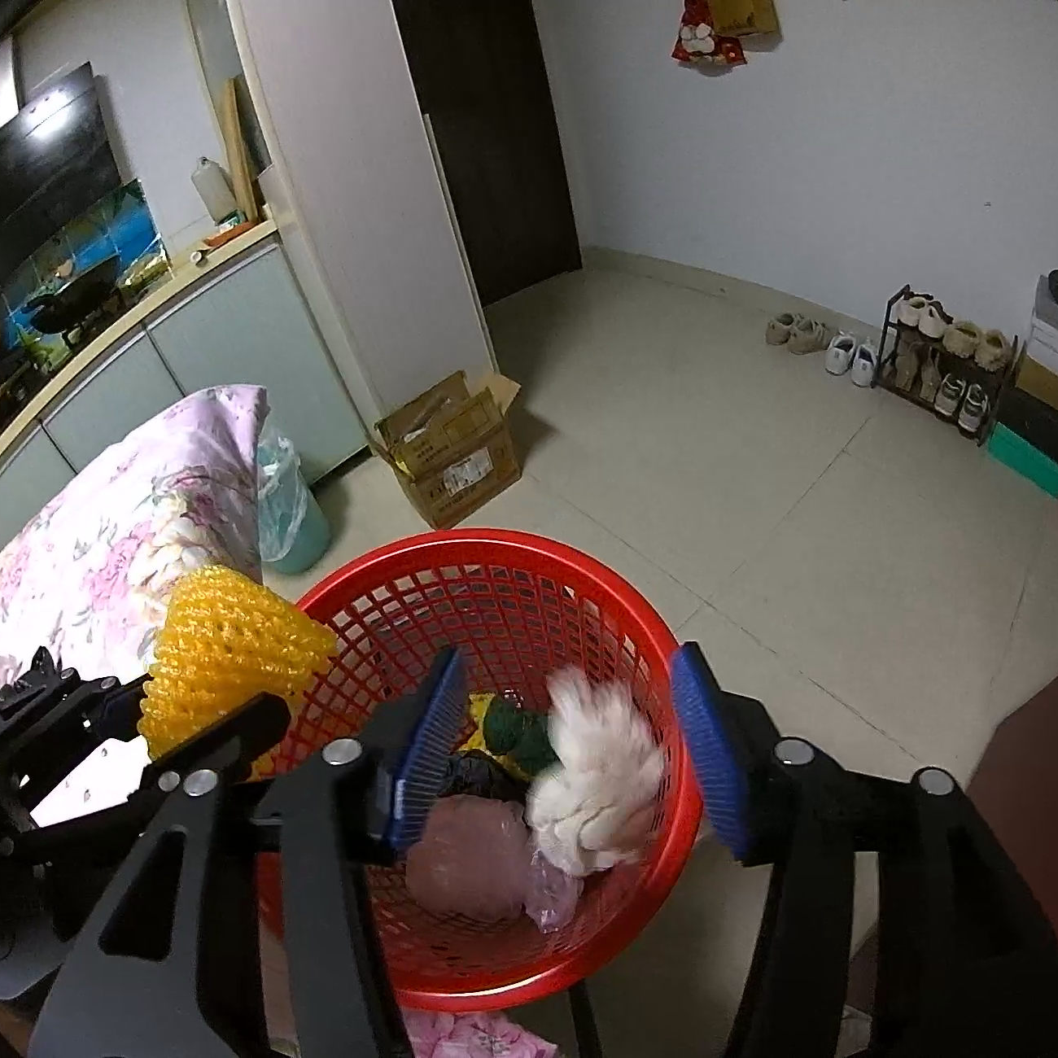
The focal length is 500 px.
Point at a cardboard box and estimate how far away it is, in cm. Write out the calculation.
Position in the image: (449, 449)
Opposite edges: (399, 485), (504, 415)
Apparent span = sqrt((504 - 399)**2 + (485 - 415)**2) = 126 px
Real span ~ 28.1 cm
Distance from the camera = focal length * real span / apparent span = 500 * 28.1 / 126 = 111.5 cm
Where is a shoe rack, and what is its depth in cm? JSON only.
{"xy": [897, 332], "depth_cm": 115.7}
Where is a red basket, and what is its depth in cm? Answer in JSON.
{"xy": [526, 604], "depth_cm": 24.7}
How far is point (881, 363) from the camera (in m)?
1.249
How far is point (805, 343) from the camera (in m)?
1.411
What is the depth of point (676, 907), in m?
0.584
